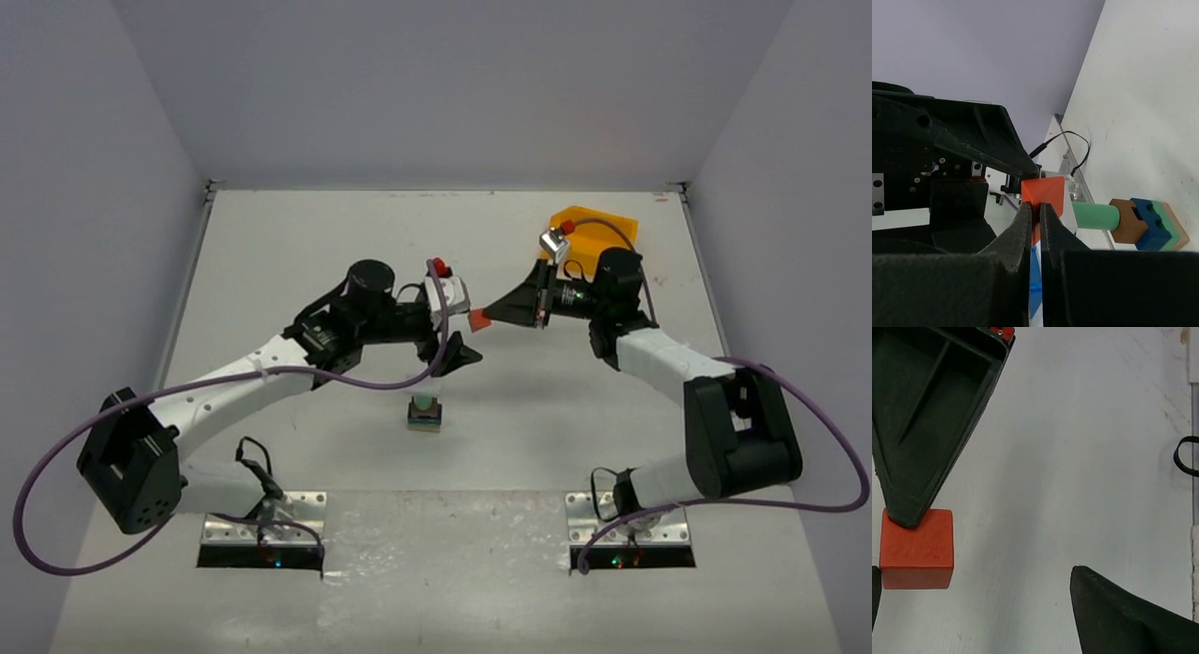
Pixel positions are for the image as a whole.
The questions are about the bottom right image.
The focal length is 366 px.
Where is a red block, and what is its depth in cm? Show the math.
Location: (918, 550)
Endpoints: (880, 549), (953, 549)
Size in the image = 953 - 880 = 73 px
True size ≈ 3.0 cm
Depth = focal length * true size / size in the image = 366 * 3.0 / 73 = 15.0 cm
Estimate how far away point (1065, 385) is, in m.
0.478
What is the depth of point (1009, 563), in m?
0.382
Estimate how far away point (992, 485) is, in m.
0.421
